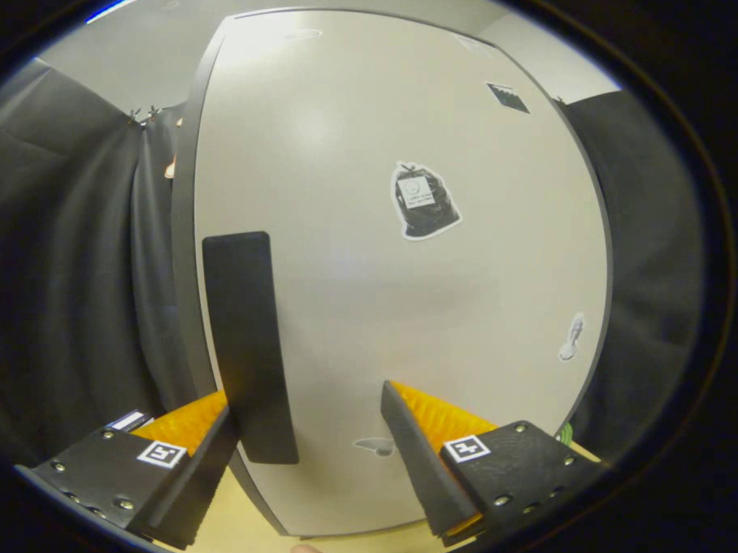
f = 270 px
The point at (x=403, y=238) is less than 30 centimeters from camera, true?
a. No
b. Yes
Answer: b
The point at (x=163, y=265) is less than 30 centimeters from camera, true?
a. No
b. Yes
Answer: a
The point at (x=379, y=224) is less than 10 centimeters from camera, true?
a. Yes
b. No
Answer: b
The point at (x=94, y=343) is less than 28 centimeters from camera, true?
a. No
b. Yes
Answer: a
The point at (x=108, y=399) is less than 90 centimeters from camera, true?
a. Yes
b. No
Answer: a
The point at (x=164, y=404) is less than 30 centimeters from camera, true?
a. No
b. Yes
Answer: a
